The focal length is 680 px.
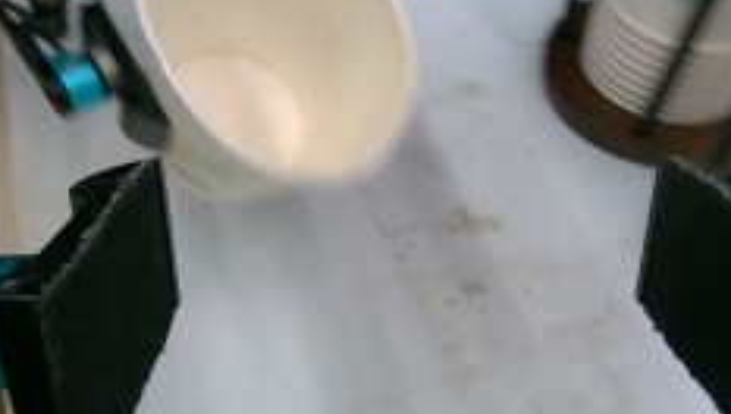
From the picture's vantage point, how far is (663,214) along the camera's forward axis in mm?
106

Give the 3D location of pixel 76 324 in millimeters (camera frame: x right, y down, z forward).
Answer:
(-33, 13, 77)

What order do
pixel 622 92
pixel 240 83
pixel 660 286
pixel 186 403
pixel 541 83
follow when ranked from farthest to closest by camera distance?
pixel 541 83 → pixel 622 92 → pixel 186 403 → pixel 240 83 → pixel 660 286

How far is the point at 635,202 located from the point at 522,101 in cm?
7.0

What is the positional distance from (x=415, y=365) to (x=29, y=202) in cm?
18.1

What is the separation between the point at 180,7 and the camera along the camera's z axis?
199 mm

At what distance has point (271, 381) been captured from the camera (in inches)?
9.39

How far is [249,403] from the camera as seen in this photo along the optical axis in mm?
234

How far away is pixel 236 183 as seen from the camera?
7.52 inches

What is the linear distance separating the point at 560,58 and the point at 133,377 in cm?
26.9

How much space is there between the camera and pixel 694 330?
9.9 cm

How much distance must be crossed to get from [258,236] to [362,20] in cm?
10.4

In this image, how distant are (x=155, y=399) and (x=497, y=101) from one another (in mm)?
194

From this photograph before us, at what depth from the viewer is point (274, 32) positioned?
21.7 centimetres

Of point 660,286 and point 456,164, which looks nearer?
point 660,286

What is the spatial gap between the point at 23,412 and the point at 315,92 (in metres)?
0.158

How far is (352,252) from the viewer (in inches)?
10.60

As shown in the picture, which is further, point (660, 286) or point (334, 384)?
point (334, 384)

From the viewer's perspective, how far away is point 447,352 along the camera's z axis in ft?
0.795

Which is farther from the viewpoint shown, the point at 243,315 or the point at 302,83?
the point at 243,315

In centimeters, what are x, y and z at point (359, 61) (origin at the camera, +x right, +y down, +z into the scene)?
(-0.2, -4.5, 21.2)

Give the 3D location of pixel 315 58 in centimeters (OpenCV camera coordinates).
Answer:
(-1.6, -4.7, 21.8)

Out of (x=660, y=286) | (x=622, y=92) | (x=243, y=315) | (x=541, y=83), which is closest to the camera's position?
(x=660, y=286)
